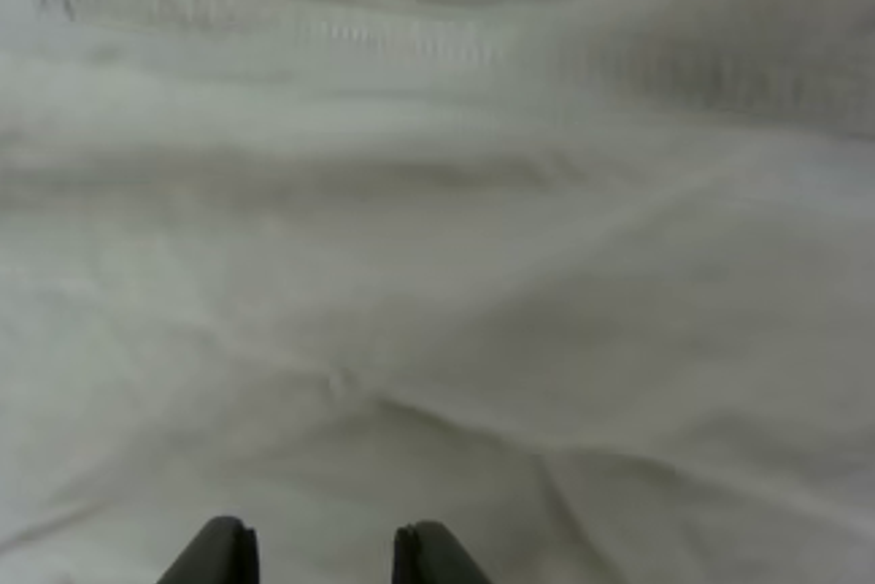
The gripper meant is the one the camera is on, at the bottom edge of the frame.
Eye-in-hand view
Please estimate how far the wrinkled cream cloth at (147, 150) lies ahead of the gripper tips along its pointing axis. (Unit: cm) Estimated 17.3cm.
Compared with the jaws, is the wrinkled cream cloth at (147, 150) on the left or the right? Left!
